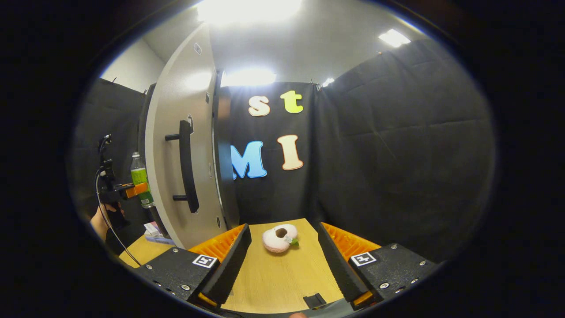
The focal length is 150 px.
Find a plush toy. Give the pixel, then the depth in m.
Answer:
(278, 238), 0.562 m

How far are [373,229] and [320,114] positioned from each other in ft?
3.450

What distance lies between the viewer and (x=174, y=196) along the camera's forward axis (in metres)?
0.158

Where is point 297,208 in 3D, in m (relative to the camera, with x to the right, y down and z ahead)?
(0.114, 0.410, 1.059)

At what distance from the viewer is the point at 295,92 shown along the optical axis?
1159 millimetres

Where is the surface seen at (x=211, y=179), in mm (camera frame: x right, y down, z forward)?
(-230, 61, 413)

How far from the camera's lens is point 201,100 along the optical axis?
1.033 ft

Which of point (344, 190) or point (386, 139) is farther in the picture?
point (344, 190)

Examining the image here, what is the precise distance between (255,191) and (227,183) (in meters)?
0.480

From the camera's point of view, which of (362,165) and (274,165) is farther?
(274,165)

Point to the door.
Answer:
(176, 145)

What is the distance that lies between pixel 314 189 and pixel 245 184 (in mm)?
533

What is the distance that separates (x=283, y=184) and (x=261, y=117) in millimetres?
626

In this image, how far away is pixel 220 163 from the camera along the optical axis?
0.458 meters

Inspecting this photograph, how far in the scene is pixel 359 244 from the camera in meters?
0.085

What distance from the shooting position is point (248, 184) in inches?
39.78

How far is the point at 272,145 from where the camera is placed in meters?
1.063

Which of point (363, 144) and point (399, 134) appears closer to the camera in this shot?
point (399, 134)

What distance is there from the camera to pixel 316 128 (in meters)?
1.135
